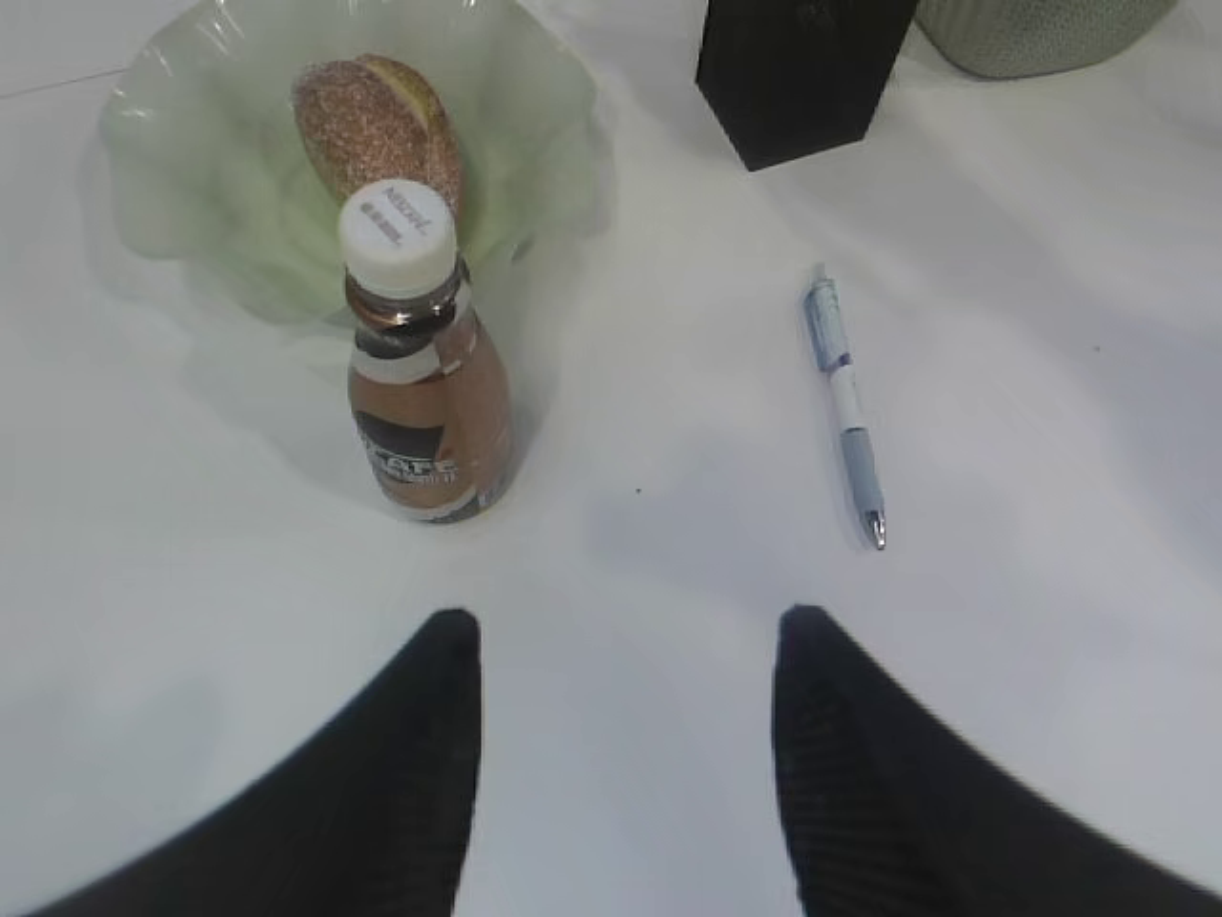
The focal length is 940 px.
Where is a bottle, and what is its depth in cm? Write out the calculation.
Location: (426, 377)
Endpoints: (349, 374), (483, 329)
Size in pixels = sqrt((483 - 349)^2 + (374 - 329)^2) = 141 px
Physical size ≈ 4.8 cm
Depth = focal length * physical size / size in pixels = 940 * 4.8 / 141 = 32.0 cm
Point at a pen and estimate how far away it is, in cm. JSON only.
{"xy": [821, 304], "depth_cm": 45.1}
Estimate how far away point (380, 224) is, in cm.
26.3
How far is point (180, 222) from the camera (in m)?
0.415
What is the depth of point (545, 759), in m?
0.355
